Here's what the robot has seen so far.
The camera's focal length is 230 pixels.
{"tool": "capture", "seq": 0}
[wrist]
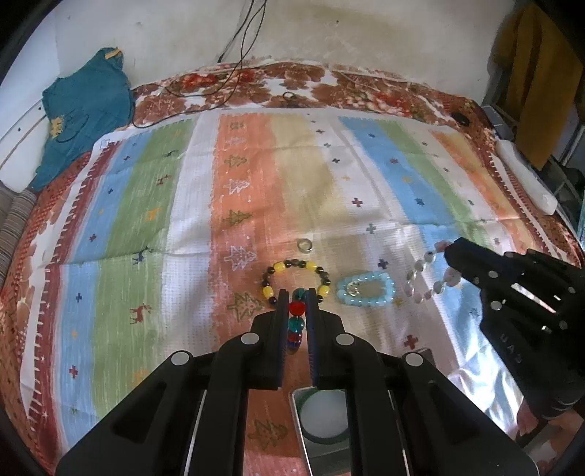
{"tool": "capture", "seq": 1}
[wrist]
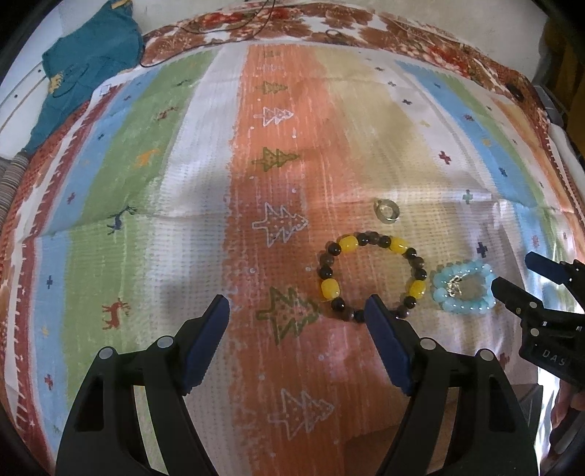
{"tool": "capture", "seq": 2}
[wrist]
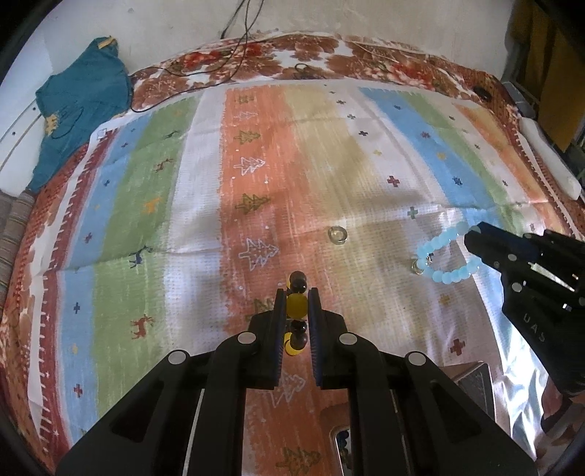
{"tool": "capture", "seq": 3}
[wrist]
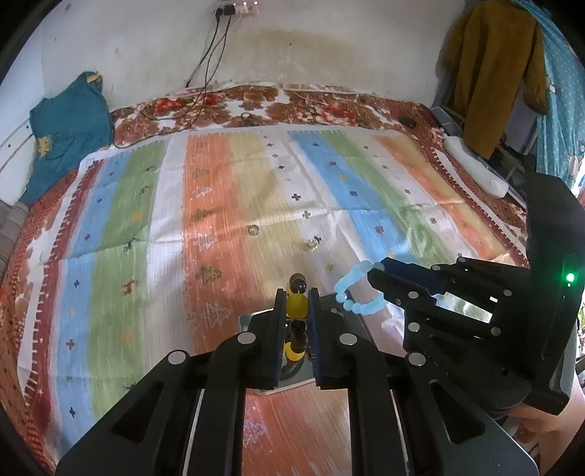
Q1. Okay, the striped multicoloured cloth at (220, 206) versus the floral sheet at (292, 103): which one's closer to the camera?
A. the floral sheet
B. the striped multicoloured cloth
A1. B. the striped multicoloured cloth

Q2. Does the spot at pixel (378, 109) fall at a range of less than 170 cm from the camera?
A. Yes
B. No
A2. A. Yes

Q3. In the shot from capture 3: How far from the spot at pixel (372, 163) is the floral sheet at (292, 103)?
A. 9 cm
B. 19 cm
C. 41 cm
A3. C. 41 cm

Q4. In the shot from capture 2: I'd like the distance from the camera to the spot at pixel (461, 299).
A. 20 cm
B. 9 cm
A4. A. 20 cm

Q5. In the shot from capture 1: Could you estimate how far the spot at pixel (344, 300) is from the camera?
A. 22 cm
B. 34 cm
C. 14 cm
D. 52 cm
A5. C. 14 cm

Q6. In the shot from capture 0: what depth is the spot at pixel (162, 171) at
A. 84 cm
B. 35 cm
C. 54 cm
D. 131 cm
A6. B. 35 cm

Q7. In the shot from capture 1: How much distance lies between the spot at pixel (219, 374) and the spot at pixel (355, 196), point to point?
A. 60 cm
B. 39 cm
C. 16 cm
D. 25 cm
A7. C. 16 cm

